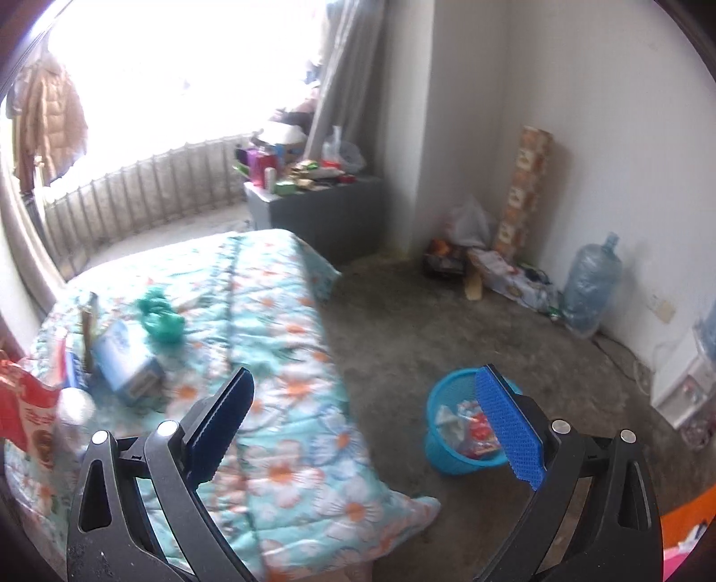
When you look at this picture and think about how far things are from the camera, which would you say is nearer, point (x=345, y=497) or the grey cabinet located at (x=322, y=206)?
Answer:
Point (x=345, y=497).
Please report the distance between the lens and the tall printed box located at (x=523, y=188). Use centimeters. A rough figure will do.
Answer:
107 cm.
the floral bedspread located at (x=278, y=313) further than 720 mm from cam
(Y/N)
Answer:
N.
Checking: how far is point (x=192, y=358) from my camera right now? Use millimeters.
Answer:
274 mm.
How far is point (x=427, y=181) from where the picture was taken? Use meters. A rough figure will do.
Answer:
1.20 m.
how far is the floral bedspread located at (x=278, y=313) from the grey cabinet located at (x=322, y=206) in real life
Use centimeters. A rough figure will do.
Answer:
82 cm.
